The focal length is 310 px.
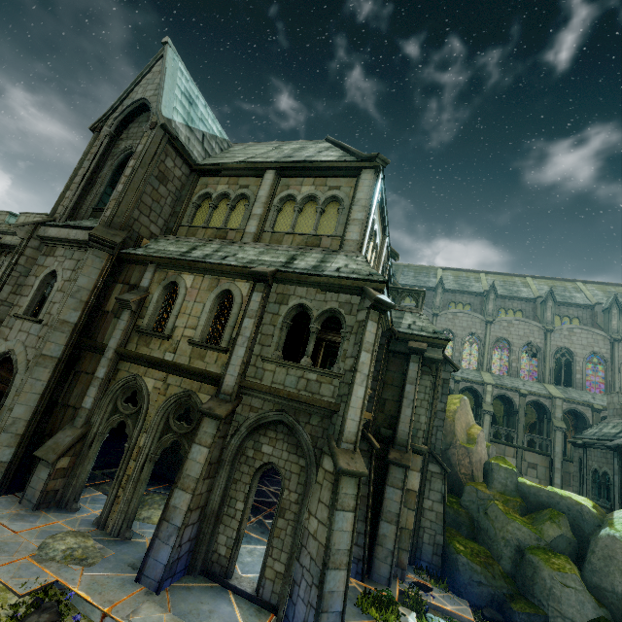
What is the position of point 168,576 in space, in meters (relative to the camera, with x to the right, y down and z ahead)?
(-3.30, 6.16, 7.21)

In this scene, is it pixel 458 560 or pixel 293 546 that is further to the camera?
pixel 458 560

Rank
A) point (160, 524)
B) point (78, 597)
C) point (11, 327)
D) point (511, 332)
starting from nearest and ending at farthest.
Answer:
point (78, 597) → point (160, 524) → point (11, 327) → point (511, 332)

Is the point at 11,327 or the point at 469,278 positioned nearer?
the point at 11,327

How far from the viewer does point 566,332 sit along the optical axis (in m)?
34.9

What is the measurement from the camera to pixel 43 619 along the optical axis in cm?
558

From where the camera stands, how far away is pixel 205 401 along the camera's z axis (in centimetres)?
927

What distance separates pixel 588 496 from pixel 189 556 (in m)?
24.0

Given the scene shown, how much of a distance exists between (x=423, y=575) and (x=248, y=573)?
6809 mm

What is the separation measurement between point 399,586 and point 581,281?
49.9 metres

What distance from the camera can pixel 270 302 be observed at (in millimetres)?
9789

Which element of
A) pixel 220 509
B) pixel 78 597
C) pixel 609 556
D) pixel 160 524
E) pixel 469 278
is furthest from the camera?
pixel 469 278

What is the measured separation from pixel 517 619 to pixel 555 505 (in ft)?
13.6

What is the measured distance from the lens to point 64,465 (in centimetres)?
948

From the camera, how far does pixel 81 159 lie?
540 inches

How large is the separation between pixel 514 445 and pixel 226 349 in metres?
32.5

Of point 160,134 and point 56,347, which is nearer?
point 56,347

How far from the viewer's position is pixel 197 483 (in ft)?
25.3

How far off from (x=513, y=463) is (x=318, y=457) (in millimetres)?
31097

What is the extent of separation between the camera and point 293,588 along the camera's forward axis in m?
7.07

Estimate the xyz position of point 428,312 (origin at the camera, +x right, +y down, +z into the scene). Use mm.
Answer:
(15039, 187, 39938)

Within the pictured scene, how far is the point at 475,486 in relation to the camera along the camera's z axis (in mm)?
13586

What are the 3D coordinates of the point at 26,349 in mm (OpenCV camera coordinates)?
(-9926, 1340, 10859)
